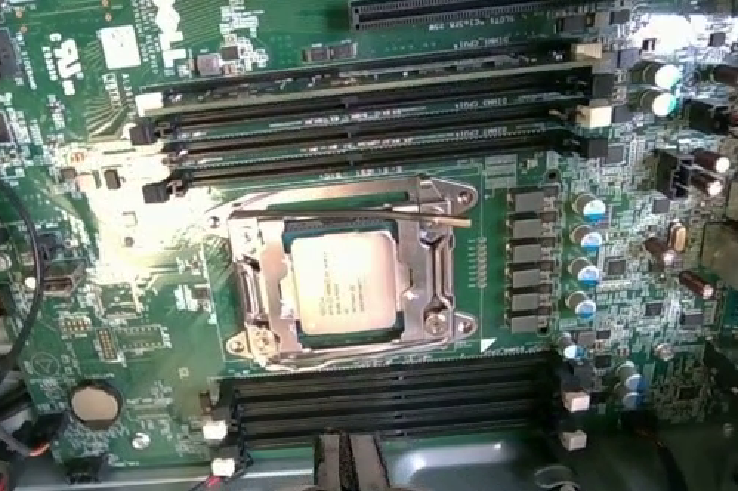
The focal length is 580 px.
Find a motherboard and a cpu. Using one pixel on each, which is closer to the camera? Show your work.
Motherboard: pixel (123, 62), depth ≈ 20.2 cm
Cpu: pixel (340, 287), depth ≈ 22.6 cm
Compare the depths: 20.2 < 22.6
Closer: motherboard
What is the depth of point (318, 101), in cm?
20.2
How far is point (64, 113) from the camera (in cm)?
20.9
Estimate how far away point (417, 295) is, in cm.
22.7
